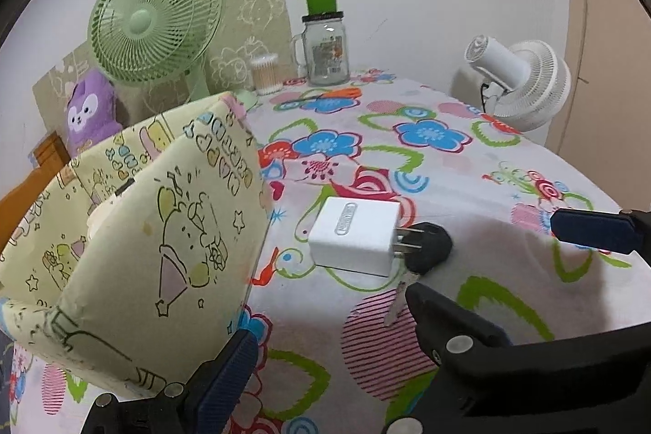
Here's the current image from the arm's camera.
If you were aiming the camera, would you swing it right or left to put the pale yellow cartoon-print box @ <128, 308> dead centre?
left
Where would you grab the pale yellow cartoon-print box @ <128, 308>, its right or left side, to pull it out toward the nearest side edge of the image?
left
